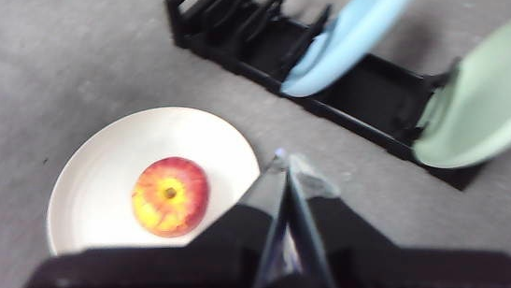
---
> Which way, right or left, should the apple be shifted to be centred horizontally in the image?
Right.
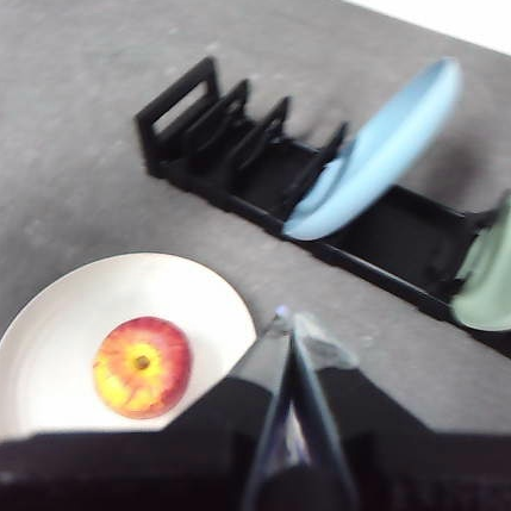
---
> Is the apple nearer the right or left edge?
Left.
